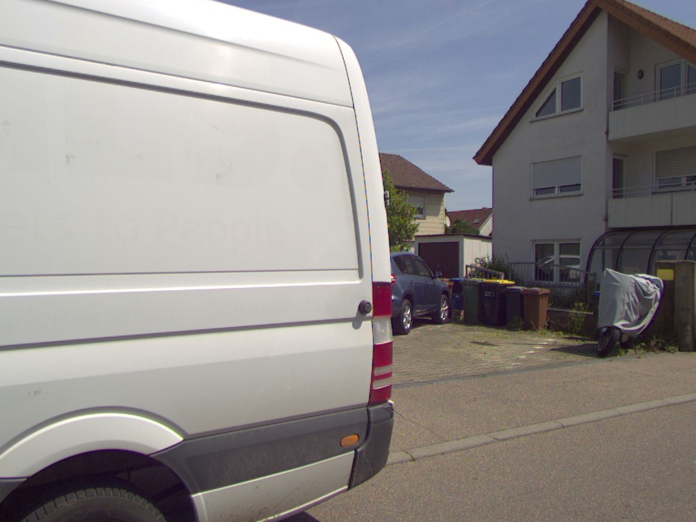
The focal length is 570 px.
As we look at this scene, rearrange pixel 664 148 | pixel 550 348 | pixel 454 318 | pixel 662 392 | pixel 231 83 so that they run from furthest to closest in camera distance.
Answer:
pixel 664 148, pixel 454 318, pixel 550 348, pixel 662 392, pixel 231 83

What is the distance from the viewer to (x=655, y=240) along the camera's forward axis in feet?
58.3

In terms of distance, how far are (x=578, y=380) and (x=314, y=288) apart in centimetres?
610

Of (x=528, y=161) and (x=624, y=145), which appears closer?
(x=624, y=145)

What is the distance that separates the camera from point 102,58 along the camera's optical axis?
2.05 meters

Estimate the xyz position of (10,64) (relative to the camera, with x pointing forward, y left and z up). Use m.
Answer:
(1.84, 1.16, 0.65)

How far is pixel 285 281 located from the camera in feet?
8.16

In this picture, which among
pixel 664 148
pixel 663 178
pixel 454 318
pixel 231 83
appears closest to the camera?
pixel 231 83

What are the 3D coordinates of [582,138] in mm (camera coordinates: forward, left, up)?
(20201, -7693, 3910)

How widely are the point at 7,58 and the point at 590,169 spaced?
20425mm

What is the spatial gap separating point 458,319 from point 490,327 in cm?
149

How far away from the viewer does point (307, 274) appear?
256cm

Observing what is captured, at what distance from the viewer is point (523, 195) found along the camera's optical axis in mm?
21993

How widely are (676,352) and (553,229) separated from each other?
1118 cm

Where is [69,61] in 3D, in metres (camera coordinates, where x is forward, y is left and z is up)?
(1.96, 1.01, 0.70)

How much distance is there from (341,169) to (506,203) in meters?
20.8

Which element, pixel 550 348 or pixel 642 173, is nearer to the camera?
pixel 550 348

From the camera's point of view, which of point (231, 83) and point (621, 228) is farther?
point (621, 228)

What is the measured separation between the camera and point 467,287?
14647 millimetres

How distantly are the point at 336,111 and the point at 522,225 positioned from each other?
66.6 feet

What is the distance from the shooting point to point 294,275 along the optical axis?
254cm

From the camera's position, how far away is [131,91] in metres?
2.12

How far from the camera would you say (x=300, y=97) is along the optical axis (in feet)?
8.60
